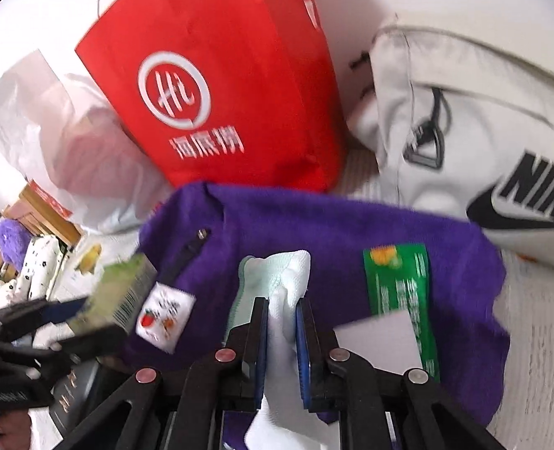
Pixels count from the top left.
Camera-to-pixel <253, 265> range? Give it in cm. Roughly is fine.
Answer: Approx. 15 cm.
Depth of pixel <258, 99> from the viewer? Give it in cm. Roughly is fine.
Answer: Approx. 18 cm.
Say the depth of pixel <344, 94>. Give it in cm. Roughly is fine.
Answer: Approx. 27 cm.
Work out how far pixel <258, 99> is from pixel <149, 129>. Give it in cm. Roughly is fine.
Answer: Approx. 15 cm.
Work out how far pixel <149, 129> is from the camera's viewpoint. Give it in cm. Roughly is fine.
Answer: Approx. 25 cm.
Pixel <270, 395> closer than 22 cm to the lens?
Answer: Yes.
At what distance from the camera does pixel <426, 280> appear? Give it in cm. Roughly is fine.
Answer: Approx. 17 cm.
